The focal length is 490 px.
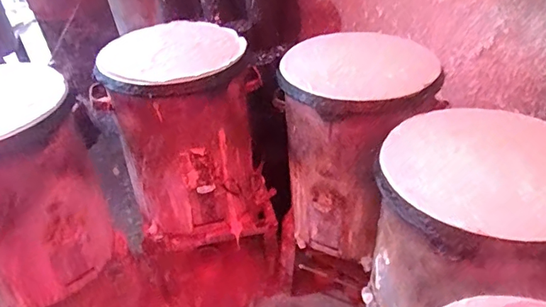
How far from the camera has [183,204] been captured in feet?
4.517

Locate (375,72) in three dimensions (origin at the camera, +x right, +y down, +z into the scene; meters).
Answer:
(0.238, -0.188, 1.136)

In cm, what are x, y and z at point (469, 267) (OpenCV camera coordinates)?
(30.0, 17.4, 74.5)

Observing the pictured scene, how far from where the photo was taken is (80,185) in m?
1.142

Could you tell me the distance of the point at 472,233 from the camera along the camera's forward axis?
72.3 centimetres

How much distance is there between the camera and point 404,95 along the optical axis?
42.52 inches

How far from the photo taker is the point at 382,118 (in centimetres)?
110.5

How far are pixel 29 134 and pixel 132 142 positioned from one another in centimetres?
30.0

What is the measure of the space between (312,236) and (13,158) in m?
0.768

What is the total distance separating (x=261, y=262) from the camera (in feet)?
5.029

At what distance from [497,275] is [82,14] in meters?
2.480

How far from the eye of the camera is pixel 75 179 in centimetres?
112.5

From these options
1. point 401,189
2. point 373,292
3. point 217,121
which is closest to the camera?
point 401,189

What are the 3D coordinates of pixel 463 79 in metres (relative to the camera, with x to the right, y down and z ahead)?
(0.645, -0.250, 1.650)

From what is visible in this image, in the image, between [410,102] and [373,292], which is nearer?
[373,292]

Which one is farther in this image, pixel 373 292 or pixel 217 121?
pixel 217 121

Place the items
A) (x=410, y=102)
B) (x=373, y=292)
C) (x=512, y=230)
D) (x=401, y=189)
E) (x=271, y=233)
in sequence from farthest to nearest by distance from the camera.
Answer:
(x=271, y=233) > (x=410, y=102) > (x=373, y=292) > (x=401, y=189) > (x=512, y=230)

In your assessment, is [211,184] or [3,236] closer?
[3,236]

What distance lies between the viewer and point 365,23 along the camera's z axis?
5.918 feet

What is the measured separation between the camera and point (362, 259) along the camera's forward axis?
1.311 meters

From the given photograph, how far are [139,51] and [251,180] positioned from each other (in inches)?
18.16

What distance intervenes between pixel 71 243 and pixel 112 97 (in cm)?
37.9

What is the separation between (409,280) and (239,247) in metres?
0.737
